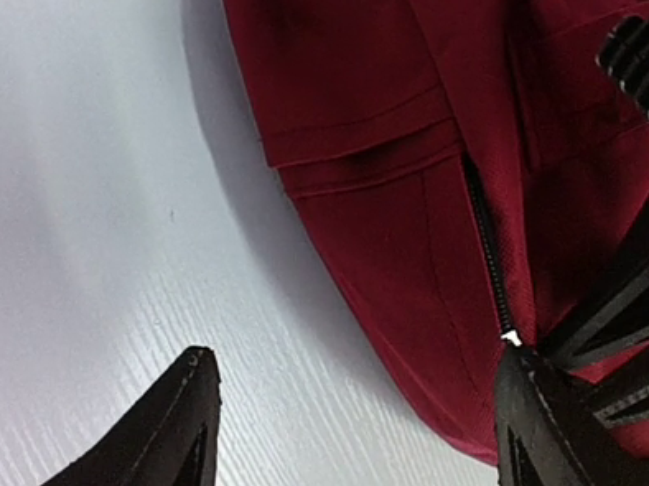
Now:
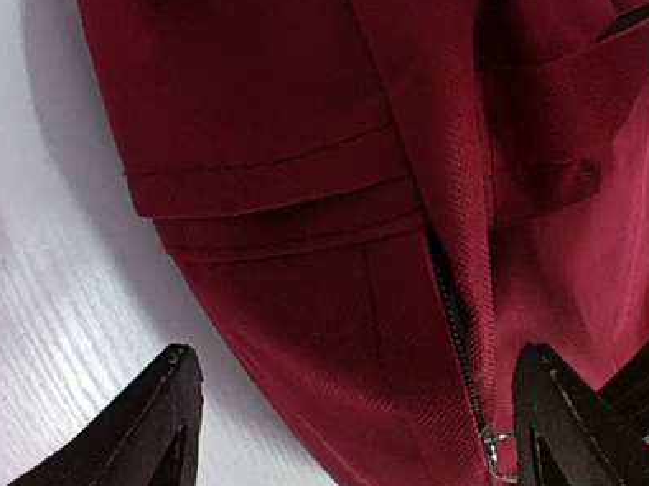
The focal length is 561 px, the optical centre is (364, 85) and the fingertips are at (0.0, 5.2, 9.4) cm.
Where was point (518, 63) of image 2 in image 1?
[539, 38]
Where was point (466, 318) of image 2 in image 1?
[494, 219]
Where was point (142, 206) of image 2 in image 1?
[270, 159]
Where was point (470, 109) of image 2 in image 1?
[498, 70]
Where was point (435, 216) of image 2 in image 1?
[469, 143]
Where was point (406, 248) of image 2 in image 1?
[449, 169]
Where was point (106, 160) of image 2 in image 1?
[248, 150]
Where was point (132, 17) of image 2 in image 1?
[272, 35]
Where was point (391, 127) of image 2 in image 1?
[439, 87]
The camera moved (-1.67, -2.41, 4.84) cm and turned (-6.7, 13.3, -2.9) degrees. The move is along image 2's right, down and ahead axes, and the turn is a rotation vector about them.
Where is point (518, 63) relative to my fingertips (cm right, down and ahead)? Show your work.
In image 1: (539, 38)
Lens distortion: small
With the camera's turn undone = (539, 38) rotated by (6.7, -13.3, 2.9) degrees = (409, -20)
Shift in x = 409 - 518 = -109 px
Pixels from centre = 409 - 364 = 45 px
Depth = (focal length · move right - pixels from centre · move ahead) / shift = (561 · (-1.67) - 45 · 4.84) / (-109) = (-936.87 - 217.8) / (-109) = -1154.67 / (-109) = 10.6 cm
Right of the camera = (x - centre x) · depth / focal length = (518 - 364) · 10.6 / 561 = 2.9 cm
Down from the camera = (y - centre y) · depth / focal length = (63 - 85) · 10.6 / 561 = -0.4 cm
From the fingertips = (right, down, depth) - fingertips = (2.9, -0.4, 10.6) - (0.0, 5.2, 9.4) = (2.9, -5.6, 1.2) cm
Between the fingers? no
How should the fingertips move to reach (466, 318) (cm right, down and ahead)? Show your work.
In image 1: (494, 219)
Lens distortion: significant, but it mostly cancels in the depth
With the camera's turn undone = (494, 219) rotated by (6.7, -13.3, 2.9) degrees = (355, 151)
Shift in y = 151 - 318 = -167 px
Pixels from centre = 151 - 85 = 66 px
Depth = (focal length · move down - pixels from centre · move ahead) / shift = (561 · (-2.41) - 66 · 4.84) / (-167) = (-1352.01 - 319.44) / (-167) = -1671.45 / (-167) = 10.0 cm
Right of the camera ≈ 2.0 cm
Down from the camera ≈ 4.5 cm
From the fingertips = (right, down, depth) - fingertips = (2.0, 4.5, 10.0) - (0.0, 5.2, 9.4) = (2.0, -0.7, 0.6) cm
Between the fingers? maybe
